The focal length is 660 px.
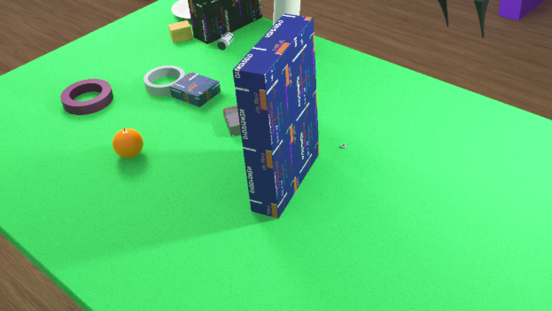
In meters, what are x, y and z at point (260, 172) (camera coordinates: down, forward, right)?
(0.028, 1.115, -0.026)

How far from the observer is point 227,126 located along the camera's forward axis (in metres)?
1.395

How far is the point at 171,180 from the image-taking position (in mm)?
1273

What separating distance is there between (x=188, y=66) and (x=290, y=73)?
593 millimetres

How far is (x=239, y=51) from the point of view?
164.7 cm

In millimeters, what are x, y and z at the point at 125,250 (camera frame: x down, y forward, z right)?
(163, 1134, -259)

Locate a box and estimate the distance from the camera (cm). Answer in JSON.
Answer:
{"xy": [195, 89], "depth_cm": 147.1}

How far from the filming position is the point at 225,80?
154.6 cm

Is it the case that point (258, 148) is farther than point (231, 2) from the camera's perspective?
No

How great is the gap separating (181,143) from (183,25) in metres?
0.464

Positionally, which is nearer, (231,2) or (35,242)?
(35,242)

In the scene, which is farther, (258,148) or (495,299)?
(258,148)

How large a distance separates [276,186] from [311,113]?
169 mm

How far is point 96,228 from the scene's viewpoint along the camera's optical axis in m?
1.183

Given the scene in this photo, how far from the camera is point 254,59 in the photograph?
1.021m

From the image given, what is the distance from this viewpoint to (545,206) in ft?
3.758

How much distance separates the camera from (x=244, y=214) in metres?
1.182

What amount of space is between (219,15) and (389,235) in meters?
0.814
